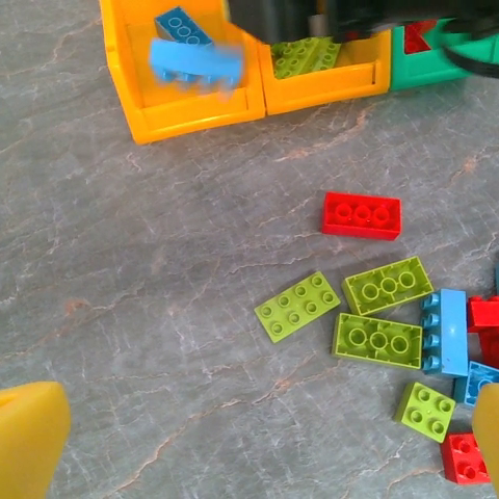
Q1. To separate the lone red brick near (362,215) from the gripper, is it good advice to move the lone red brick near (362,215) toward the camera image's left?
A1. no

Q2. Hit the small lime green brick near (426,411) from its right side, as seen in the image: would it move toward the picture's middle?
A2. yes

Q3. If the items were numbered upward starting from the bottom of the picture, which of the small lime green brick near (426,411) or the lone red brick near (362,215) gets the larger number?
A3. the lone red brick

